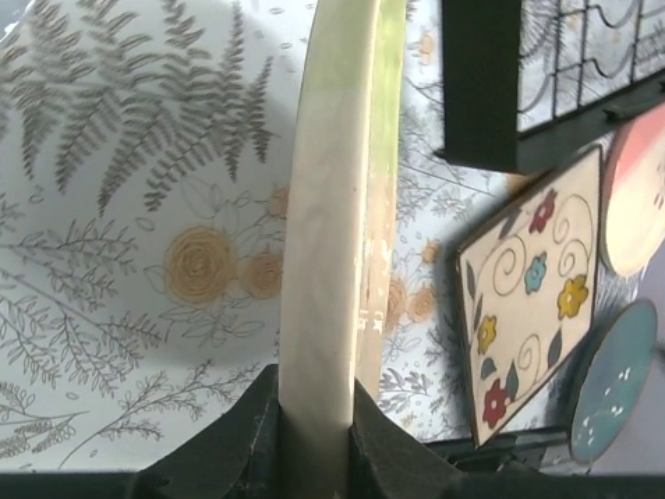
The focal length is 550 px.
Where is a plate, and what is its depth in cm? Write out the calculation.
Pixel: (612, 377)
Opposite edges: (574, 460), (646, 300)
Size in the image = √((646 − 574)² + (460 − 300)²) = 175 px
Actual size ≈ 20.6 cm
Depth = focal length × actual size / size in the image = 550 × 20.6 / 175 = 64.7 cm
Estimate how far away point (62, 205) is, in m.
0.22
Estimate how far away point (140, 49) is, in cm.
22.1
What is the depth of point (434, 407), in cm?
45.3
